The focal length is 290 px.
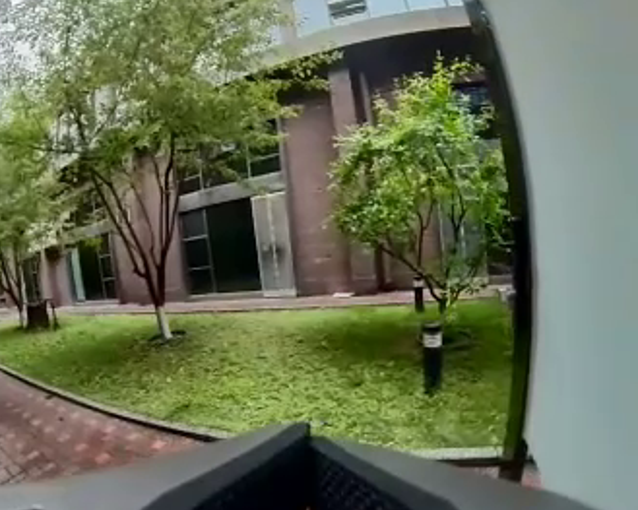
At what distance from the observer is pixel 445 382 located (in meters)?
2.001

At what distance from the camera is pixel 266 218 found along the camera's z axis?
7032 millimetres

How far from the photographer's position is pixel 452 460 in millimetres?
1188

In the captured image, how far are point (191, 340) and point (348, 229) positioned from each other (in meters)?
2.774

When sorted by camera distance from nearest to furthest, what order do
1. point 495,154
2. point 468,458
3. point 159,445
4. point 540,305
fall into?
point 540,305 → point 468,458 → point 159,445 → point 495,154

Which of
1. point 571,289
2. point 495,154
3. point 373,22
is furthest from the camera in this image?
point 373,22

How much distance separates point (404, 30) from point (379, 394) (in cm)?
670.1

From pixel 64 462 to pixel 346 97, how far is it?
7034mm

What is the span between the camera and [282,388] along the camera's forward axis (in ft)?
7.418

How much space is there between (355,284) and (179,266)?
501.4 cm

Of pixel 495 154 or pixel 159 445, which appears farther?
pixel 495 154

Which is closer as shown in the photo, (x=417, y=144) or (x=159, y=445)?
(x=159, y=445)

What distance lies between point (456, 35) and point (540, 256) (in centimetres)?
715.0

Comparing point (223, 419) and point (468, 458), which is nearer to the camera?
point (468, 458)

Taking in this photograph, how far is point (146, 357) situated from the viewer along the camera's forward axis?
320.9 cm

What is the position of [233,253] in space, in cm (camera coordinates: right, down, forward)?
(-221.2, -6.9, 733.7)

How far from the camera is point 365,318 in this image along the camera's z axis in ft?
13.508

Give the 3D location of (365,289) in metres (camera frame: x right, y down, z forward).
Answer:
(1.007, 0.744, 6.168)

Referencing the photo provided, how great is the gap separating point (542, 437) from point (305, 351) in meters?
2.898

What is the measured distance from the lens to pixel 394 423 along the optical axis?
5.277 feet

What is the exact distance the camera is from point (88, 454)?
4.529 feet

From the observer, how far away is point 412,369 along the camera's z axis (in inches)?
90.95

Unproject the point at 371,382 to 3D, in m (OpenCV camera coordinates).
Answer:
(0.431, 1.028, 2.187)
